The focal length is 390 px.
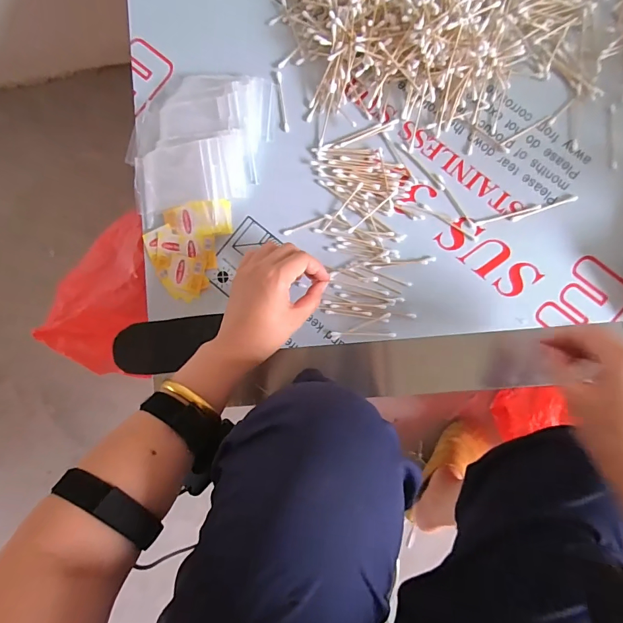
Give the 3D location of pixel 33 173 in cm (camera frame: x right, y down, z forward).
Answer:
(-75.8, -37.6, 106.6)

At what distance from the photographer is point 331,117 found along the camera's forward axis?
46.0 cm

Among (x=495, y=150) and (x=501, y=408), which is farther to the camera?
(x=501, y=408)

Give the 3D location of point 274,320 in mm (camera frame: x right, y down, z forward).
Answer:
(-36, 9, 373)

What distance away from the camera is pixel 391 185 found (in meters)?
0.444

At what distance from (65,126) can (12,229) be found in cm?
31.8

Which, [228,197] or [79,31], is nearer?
[228,197]

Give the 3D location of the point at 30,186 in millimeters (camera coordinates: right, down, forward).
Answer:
(-773, -343, 1071)

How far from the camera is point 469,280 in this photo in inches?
17.18

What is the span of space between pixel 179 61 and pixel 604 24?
1.859 feet

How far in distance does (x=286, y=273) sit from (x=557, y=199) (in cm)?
31.4

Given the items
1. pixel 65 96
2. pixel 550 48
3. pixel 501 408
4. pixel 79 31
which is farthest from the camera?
pixel 79 31

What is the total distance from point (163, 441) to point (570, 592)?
36.7 centimetres

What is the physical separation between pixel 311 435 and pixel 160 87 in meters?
0.481

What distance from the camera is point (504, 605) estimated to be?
1.166 feet

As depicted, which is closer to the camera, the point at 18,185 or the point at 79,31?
the point at 18,185

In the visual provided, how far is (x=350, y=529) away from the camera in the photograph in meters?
0.229

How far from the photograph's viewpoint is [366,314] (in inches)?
17.42

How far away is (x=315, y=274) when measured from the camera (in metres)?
0.409

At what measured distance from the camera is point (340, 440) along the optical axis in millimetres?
247

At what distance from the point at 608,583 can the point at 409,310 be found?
0.907ft

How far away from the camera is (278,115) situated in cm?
47.2

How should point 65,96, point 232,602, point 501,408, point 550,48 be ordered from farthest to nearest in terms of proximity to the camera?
point 65,96
point 501,408
point 550,48
point 232,602
